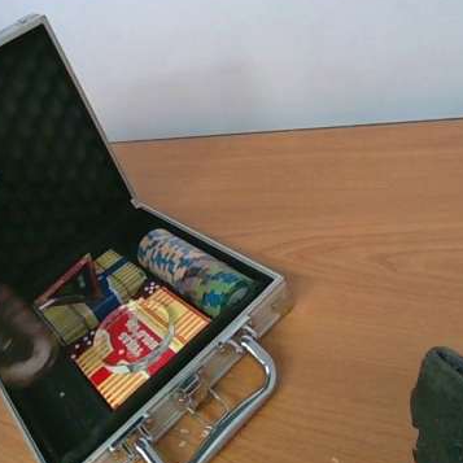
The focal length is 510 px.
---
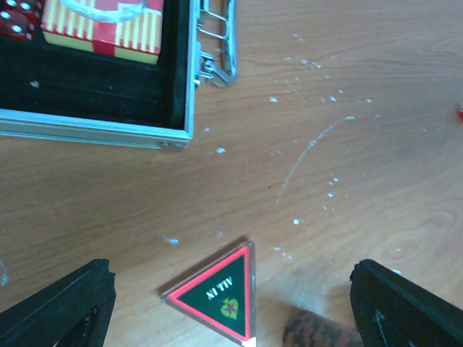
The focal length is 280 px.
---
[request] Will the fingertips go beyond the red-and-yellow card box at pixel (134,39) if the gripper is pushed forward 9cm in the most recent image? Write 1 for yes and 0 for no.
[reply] 0
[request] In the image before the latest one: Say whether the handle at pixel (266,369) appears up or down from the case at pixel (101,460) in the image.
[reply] Up.
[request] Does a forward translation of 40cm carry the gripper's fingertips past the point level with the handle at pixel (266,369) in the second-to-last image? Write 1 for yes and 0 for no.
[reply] 1
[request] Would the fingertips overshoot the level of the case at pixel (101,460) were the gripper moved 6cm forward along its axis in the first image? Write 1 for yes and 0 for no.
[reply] 0
